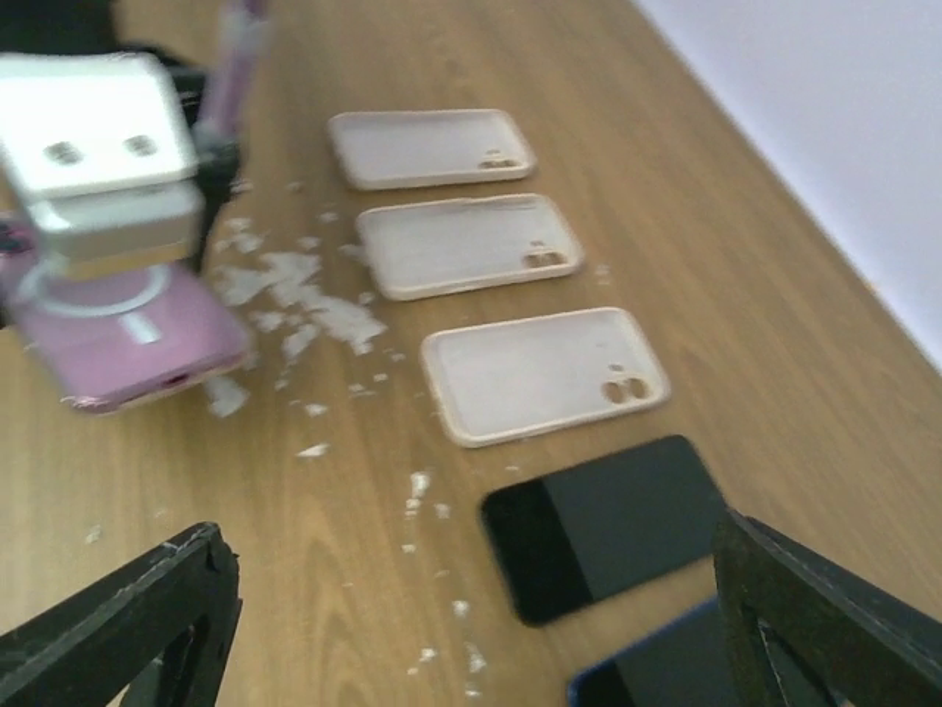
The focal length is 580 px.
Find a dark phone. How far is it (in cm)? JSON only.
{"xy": [583, 533], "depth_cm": 31.0}
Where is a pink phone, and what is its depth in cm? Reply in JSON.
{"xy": [133, 338], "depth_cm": 23.5}
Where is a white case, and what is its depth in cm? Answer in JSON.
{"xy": [508, 382], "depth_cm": 35.5}
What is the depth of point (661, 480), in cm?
34.0
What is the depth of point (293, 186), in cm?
40.4
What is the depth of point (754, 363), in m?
0.420
